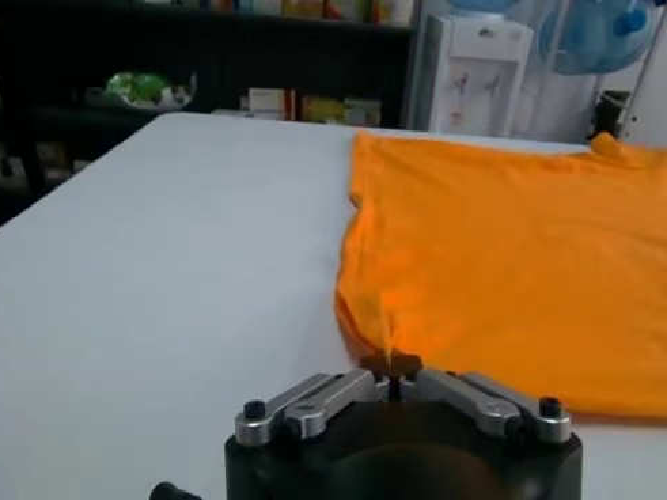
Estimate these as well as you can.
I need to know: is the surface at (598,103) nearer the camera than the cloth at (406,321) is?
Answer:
no
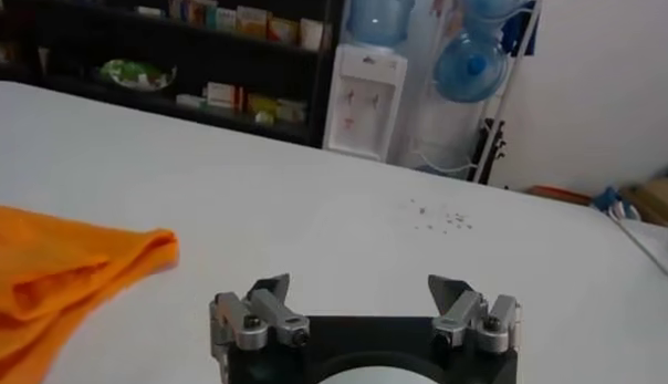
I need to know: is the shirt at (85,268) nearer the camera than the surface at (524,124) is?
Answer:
yes
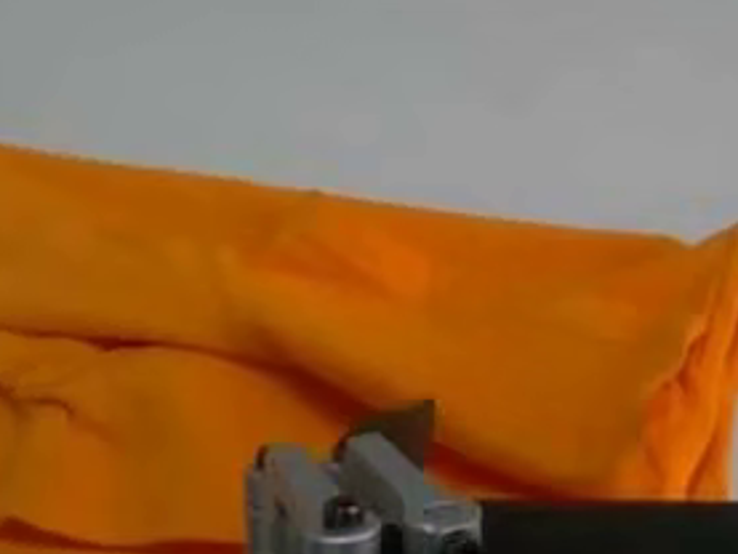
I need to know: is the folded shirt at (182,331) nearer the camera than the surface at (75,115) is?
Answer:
yes
